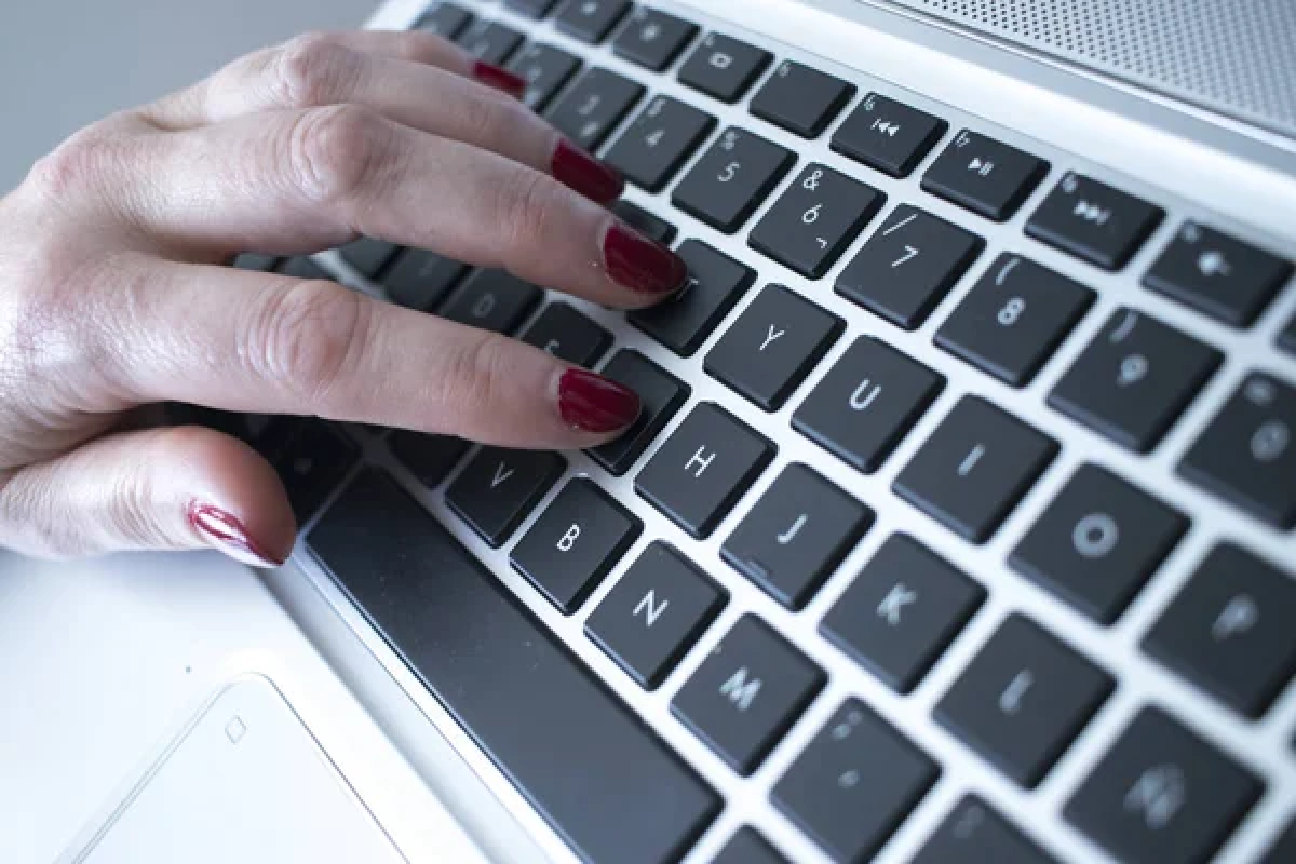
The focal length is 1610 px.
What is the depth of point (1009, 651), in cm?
19.1
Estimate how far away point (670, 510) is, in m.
0.220
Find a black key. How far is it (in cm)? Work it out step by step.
Position in the image: (1098, 543)
Edge pixels: (1027, 575), (1171, 508)
Size in the image = √((1171 - 1027)² + (575 - 508)²) = 159 px
True size ≈ 1.9 cm
Distance = focal length · true size / size in the image = 1610 · 1.9 / 159 = 19.2 cm
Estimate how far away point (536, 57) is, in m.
0.284
